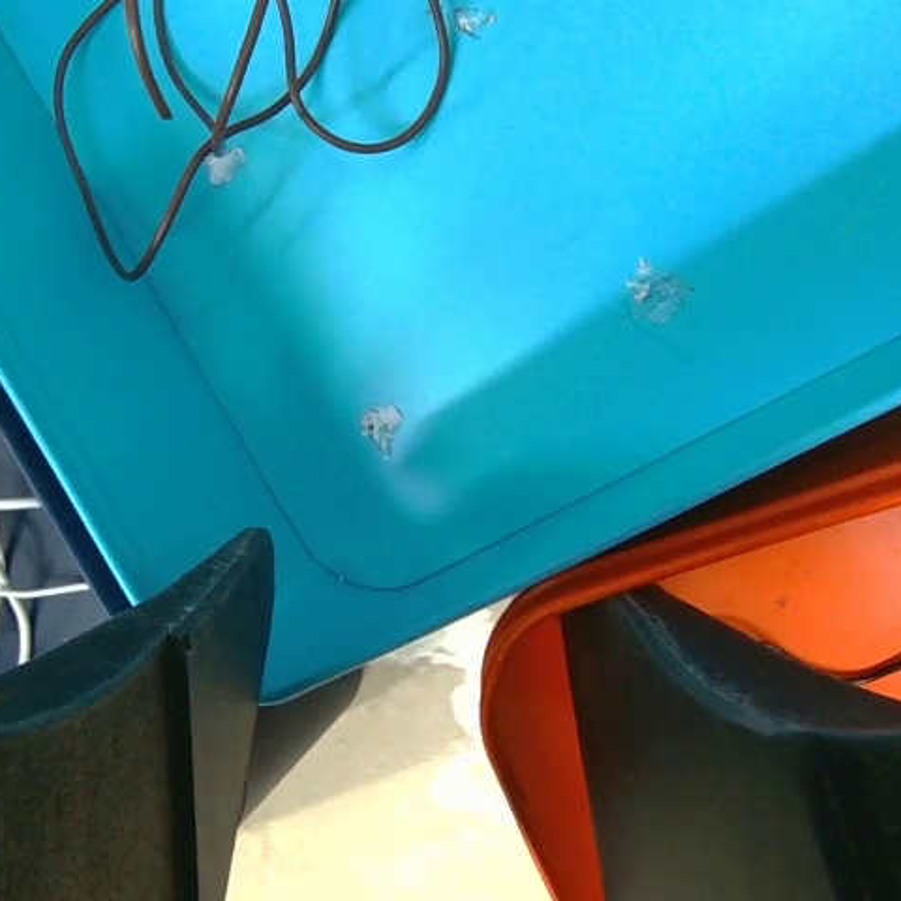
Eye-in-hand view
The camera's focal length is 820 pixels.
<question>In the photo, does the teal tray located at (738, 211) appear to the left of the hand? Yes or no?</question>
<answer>No</answer>
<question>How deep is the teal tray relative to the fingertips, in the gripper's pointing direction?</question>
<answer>Around 3.9 cm</answer>
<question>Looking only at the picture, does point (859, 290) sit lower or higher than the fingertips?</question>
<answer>Higher</answer>
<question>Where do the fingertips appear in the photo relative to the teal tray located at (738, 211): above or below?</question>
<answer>Below</answer>
